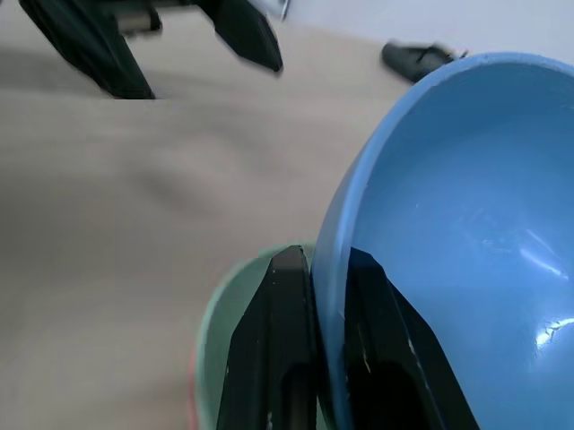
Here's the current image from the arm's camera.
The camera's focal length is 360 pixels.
(1) Of the two, the surface at (x=516, y=214) and the surface at (x=406, y=305), which one is farther back? Reply in plain English.
Solution: The surface at (x=516, y=214) is deeper.
(2) Of the two, the surface at (x=439, y=81) and the surface at (x=502, y=267), which one is farther back? Reply in plain English.
Solution: The surface at (x=502, y=267) is deeper.
(3) Of the two, the surface at (x=486, y=273) and the surface at (x=291, y=305), which one is farther back? Reply in plain English.
Solution: The surface at (x=486, y=273) is deeper.
(4) Estimate the camera's range to the surface at (x=519, y=264). Reply in plain English.
Solution: Roughly 14.1 cm from the viewpoint.
